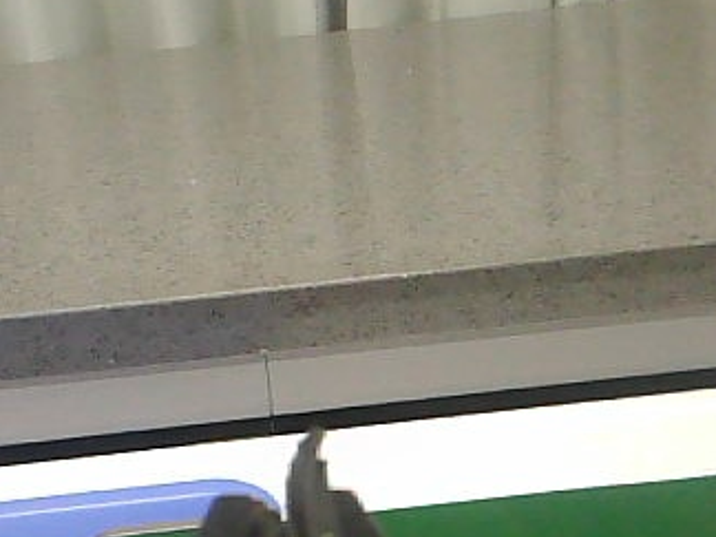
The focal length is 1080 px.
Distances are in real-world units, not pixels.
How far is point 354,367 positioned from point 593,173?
217 millimetres

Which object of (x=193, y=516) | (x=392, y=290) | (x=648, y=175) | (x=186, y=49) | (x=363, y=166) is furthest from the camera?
(x=186, y=49)

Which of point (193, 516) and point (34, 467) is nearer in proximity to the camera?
point (193, 516)

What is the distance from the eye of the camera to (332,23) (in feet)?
3.967

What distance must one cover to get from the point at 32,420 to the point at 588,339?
0.325m

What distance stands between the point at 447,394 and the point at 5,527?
26.3 cm

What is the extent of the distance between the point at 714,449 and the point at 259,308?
255mm

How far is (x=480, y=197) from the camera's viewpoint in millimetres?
701

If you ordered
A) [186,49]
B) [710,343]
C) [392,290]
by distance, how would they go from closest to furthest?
1. [392,290]
2. [710,343]
3. [186,49]

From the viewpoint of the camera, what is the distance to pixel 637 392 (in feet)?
2.144

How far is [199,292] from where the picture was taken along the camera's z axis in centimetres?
59.1

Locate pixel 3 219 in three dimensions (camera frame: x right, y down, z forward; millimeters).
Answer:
(-238, -33, 717)

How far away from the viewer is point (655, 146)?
75.7cm

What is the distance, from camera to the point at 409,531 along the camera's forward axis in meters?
0.431

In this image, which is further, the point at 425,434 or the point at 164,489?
the point at 425,434

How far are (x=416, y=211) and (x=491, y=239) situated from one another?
2.64 inches

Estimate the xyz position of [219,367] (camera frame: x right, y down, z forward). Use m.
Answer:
(-0.079, 0.057, 0.610)

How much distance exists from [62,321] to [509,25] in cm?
70.8

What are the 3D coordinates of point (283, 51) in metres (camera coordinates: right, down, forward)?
(-0.078, -0.225, 1.137)

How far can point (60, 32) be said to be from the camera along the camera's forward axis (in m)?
1.169

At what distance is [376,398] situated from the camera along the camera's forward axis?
0.637m

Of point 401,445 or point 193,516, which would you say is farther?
point 401,445

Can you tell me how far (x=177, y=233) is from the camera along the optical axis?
2.221 ft
